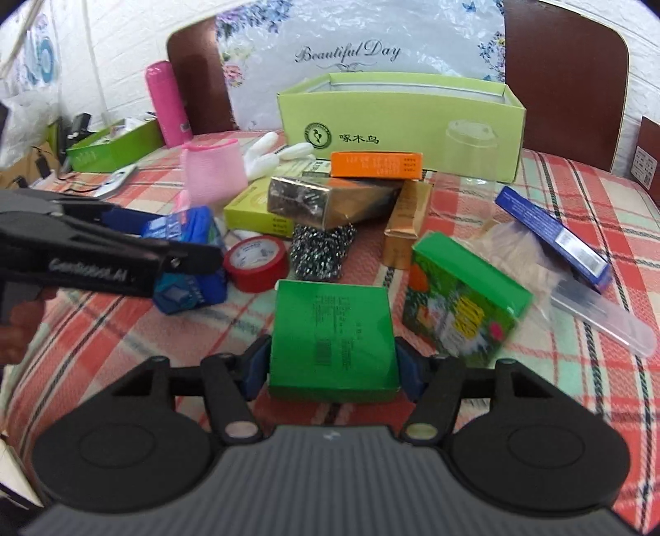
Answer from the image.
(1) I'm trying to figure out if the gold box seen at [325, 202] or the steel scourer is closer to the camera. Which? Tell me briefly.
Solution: Closer: the gold box
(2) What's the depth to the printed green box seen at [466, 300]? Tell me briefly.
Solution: Looks like 129 mm.
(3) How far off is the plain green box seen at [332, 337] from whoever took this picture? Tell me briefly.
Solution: 129 mm from the camera.
